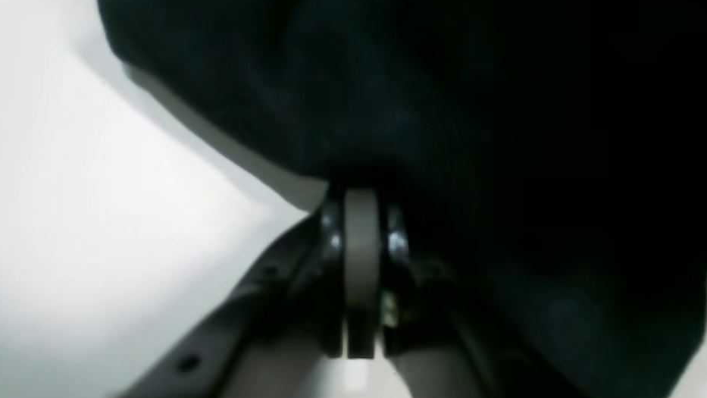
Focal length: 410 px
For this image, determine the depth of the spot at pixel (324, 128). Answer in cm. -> The spot at pixel (324, 128) sits about 10.9 centimetres away.
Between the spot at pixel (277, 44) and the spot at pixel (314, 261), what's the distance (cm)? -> 5.8 centimetres
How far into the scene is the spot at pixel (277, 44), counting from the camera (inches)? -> Depth: 4.2 inches.
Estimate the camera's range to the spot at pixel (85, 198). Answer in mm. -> Roughly 107 millimetres.
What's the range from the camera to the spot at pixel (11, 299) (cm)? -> I'd say 10.4 centimetres.
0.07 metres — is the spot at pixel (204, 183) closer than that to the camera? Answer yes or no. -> no
